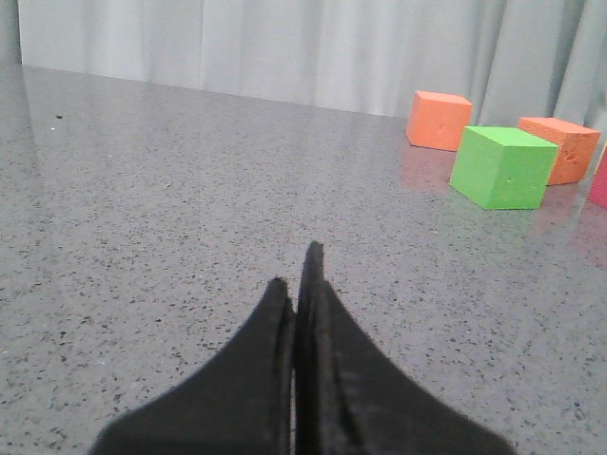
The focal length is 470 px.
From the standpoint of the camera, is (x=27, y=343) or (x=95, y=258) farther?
(x=95, y=258)

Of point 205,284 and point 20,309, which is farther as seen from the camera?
point 205,284

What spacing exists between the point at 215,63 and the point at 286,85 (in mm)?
116

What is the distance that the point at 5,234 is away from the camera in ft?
0.96

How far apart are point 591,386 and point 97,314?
0.24 metres

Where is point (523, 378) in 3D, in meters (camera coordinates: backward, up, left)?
(-0.232, -0.073, -0.107)

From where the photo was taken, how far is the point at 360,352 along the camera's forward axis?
8.5 cm

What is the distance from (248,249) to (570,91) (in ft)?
2.04

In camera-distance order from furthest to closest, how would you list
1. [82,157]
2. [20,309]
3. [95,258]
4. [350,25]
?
1. [350,25]
2. [82,157]
3. [95,258]
4. [20,309]

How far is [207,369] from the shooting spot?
0.08 meters

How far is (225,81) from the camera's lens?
733 millimetres

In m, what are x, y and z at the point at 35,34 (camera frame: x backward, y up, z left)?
(-0.721, 0.301, 0.418)

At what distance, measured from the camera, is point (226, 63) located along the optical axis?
72.1 cm

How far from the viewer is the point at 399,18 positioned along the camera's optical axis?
675mm

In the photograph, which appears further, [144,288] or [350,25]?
[350,25]

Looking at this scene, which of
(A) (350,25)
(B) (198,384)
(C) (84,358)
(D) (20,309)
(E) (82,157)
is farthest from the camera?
(A) (350,25)

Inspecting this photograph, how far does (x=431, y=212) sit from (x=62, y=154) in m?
0.34

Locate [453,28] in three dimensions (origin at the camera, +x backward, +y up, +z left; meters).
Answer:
(-0.673, 0.292, -0.219)

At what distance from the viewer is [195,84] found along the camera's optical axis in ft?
2.43

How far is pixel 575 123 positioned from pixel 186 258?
67.5 cm

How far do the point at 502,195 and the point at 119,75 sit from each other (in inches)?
24.21

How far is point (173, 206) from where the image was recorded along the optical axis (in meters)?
0.36

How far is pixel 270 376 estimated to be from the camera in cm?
7.5
